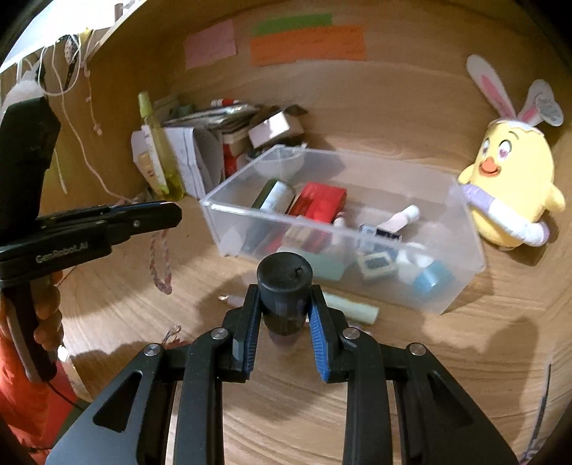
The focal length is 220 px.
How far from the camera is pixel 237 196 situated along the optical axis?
0.250m

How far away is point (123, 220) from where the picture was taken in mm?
112

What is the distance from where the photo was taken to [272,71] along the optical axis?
321mm

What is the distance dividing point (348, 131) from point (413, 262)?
11.34 inches

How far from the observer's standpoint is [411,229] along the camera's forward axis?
0.254m

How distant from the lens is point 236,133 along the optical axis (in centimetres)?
33.4

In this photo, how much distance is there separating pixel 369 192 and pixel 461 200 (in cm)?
13.1

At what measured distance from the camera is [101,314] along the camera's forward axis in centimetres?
19.6

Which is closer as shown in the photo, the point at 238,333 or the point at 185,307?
the point at 238,333

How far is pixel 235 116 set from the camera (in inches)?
11.96

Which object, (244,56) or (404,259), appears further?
(244,56)

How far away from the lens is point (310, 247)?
183 mm

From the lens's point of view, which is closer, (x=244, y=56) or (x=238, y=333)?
(x=238, y=333)

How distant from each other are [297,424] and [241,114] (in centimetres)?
39.1

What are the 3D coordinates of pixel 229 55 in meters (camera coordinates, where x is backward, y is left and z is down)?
(-0.320, 0.104, -0.364)

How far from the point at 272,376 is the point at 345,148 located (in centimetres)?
36.7

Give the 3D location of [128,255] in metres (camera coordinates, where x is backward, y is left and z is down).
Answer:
(-0.278, 0.234, 0.028)

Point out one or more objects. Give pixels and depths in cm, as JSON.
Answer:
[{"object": "dark bottle", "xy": [284, 283], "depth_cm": 9.6}, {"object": "bin", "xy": [465, 250], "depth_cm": 14.5}]
